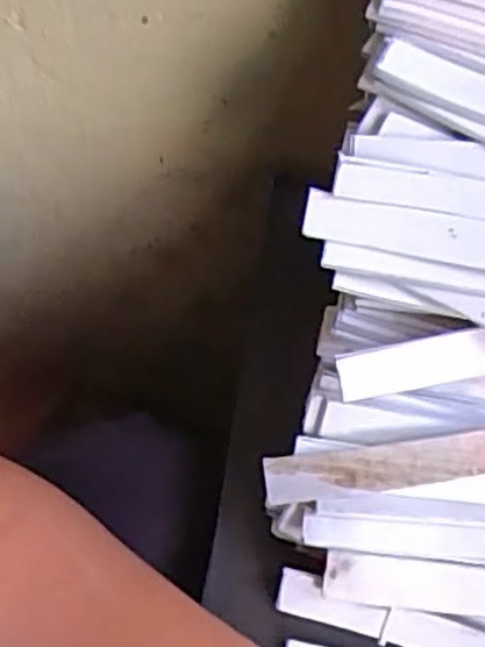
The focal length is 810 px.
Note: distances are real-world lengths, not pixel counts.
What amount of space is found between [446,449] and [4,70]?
35.6 centimetres

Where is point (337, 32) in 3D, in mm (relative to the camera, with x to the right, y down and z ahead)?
(53, -161, 442)

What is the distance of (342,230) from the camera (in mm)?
338

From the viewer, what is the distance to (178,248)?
627 millimetres

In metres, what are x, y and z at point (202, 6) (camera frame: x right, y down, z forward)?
(-0.022, -0.175, 0.445)

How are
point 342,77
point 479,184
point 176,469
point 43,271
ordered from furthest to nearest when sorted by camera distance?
point 43,271, point 342,77, point 176,469, point 479,184

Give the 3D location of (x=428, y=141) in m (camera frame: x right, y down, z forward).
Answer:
(0.077, -0.075, 0.330)

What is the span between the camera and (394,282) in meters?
0.339

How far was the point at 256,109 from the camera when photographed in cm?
50.3

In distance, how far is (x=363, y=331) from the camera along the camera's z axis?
14.43 inches

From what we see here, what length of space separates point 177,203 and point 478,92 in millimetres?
298

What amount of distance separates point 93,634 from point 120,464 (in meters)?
0.129

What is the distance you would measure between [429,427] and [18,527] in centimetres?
18.1

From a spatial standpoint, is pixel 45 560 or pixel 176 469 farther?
pixel 176 469

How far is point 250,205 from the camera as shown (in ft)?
1.887

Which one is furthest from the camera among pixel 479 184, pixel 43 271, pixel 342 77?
pixel 43 271

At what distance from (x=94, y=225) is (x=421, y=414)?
34.2 centimetres

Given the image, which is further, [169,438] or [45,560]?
[169,438]

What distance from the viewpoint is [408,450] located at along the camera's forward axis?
35.2 centimetres

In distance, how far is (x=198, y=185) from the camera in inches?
22.35

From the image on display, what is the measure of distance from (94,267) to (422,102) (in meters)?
0.383

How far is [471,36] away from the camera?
0.335 meters
